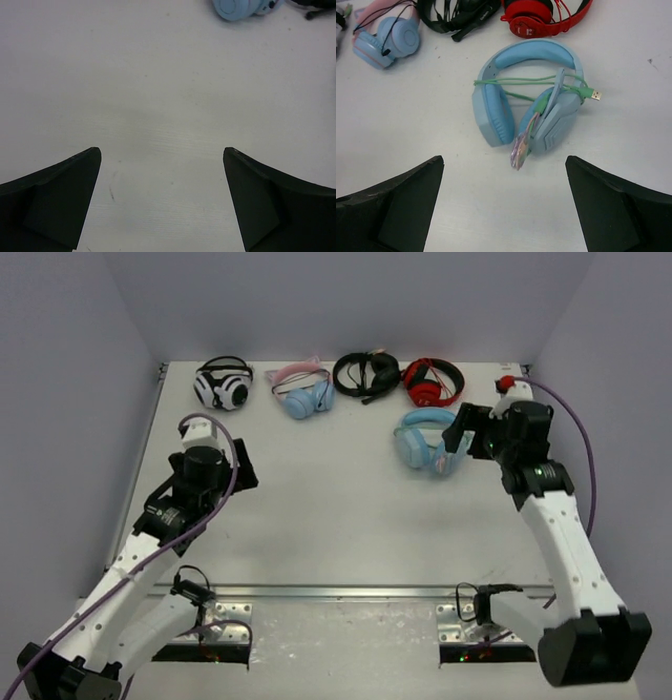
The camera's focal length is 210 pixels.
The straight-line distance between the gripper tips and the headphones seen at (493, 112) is 6.4 in.
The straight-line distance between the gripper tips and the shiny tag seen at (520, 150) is 5.5 in.
